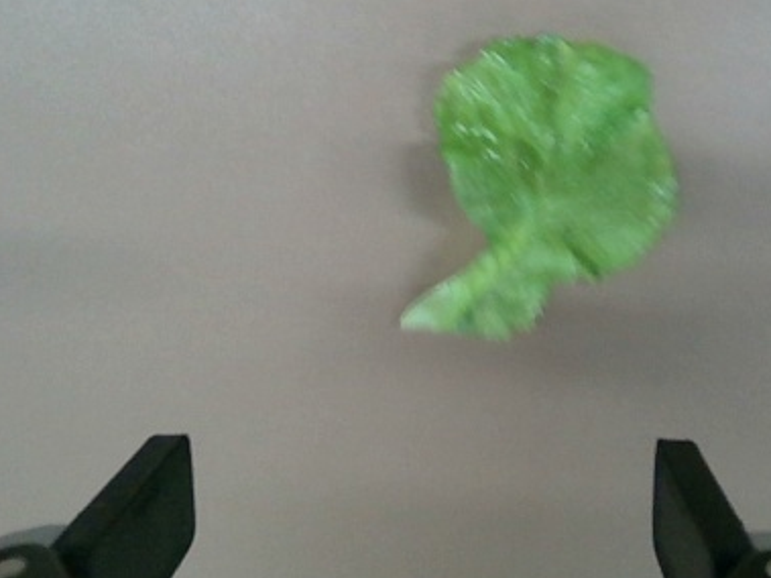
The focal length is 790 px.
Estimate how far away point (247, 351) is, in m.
0.39
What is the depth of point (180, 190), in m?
0.38
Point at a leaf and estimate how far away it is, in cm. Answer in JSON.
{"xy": [554, 151], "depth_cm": 38.3}
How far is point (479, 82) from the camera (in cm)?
37.7
